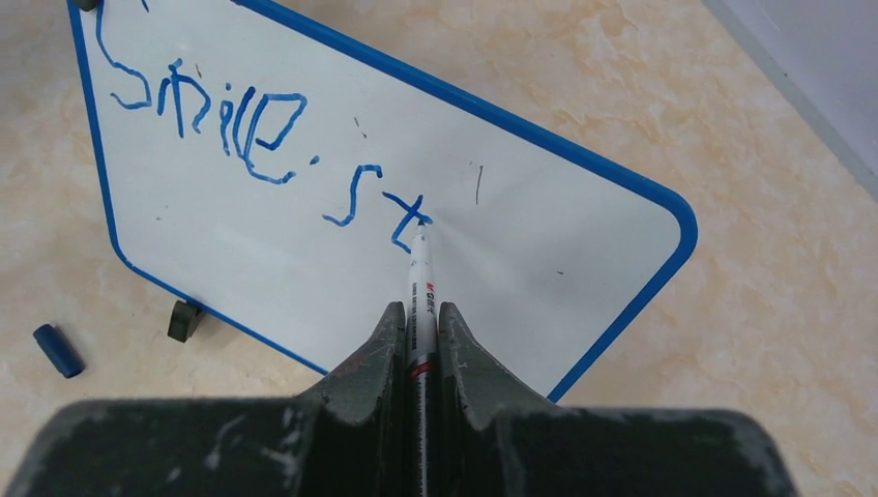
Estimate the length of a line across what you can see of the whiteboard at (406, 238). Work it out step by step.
Real size ~ 30.4 cm
Opposite edges: (83, 85), (614, 337)
Apparent size = sqrt((614 - 83)**2 + (337 - 85)**2) = 588 px
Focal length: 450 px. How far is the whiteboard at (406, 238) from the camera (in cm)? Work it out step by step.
Depth = focal length * real size / apparent size = 450 * 30.4 / 588 = 23.3 cm
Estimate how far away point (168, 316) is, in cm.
33.0
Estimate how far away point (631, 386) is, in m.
0.337
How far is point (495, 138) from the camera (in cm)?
18.5
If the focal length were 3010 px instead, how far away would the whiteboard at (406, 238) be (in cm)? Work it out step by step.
Depth = focal length * real size / apparent size = 3010 * 30.4 / 588 = 155.6 cm
